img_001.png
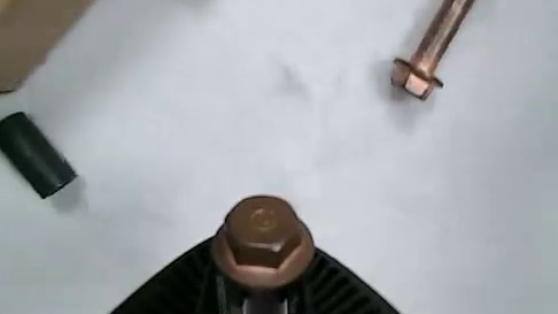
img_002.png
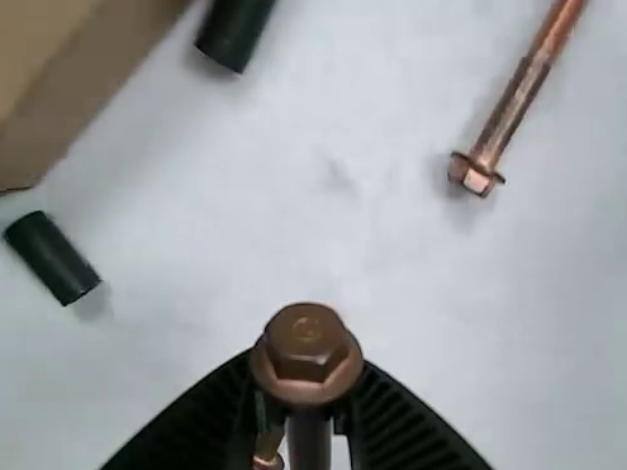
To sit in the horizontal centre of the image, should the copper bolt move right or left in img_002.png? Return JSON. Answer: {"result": "left"}
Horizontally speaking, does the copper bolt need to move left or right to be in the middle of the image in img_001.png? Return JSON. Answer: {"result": "left"}
